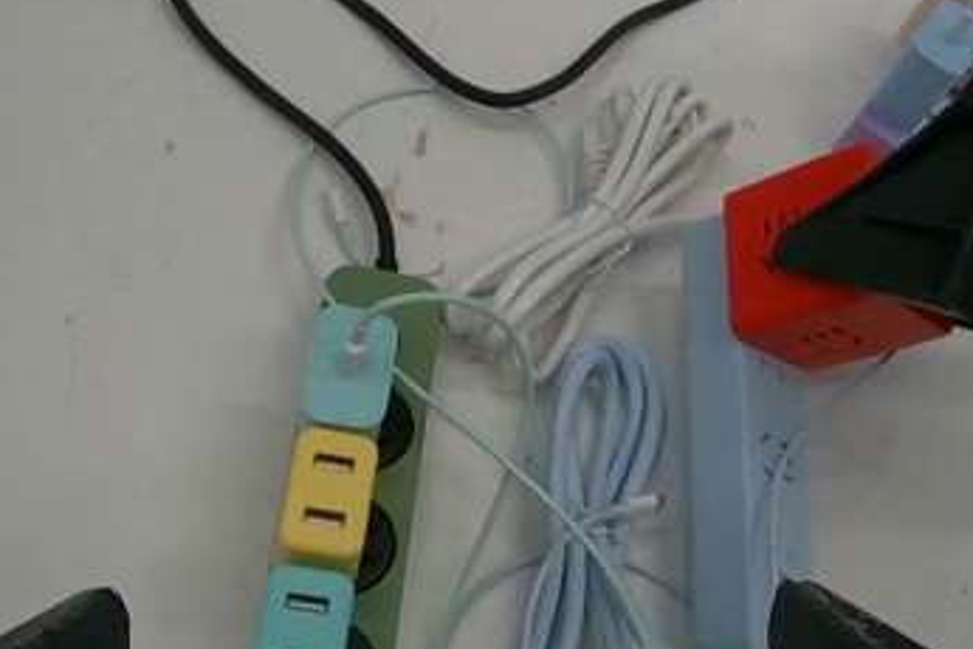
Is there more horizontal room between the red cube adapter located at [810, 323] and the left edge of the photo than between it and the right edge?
Yes.
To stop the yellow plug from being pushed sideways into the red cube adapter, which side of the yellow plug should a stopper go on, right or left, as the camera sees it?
Right.
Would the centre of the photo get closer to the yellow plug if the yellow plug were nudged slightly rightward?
Yes.
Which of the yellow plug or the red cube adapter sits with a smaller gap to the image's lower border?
The yellow plug.
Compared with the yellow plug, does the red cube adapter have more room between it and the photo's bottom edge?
Yes.
